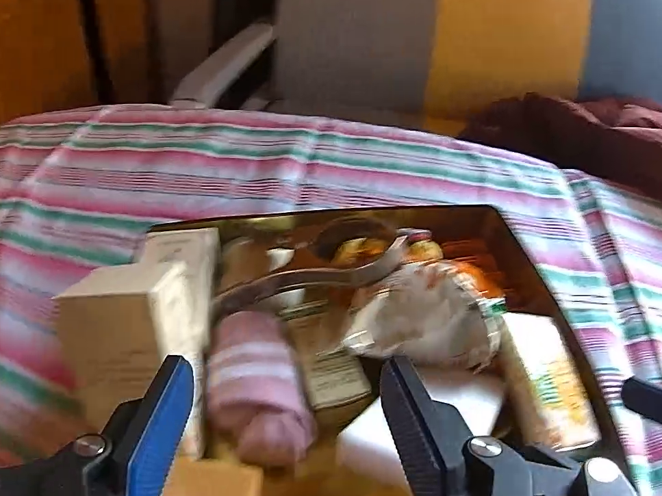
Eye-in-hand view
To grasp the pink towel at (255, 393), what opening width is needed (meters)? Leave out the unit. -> 0.047
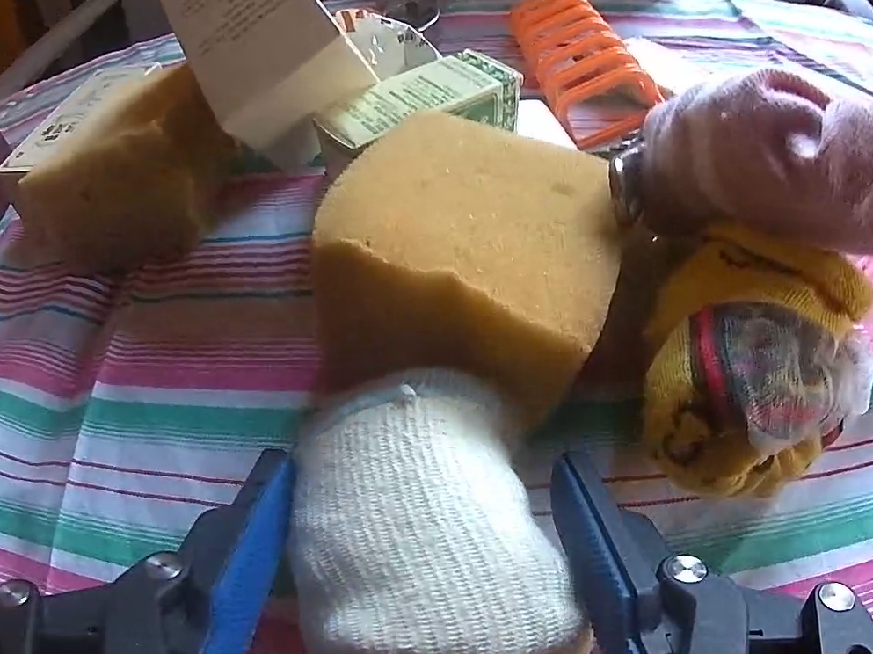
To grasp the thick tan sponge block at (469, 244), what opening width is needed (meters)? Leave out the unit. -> 0.070
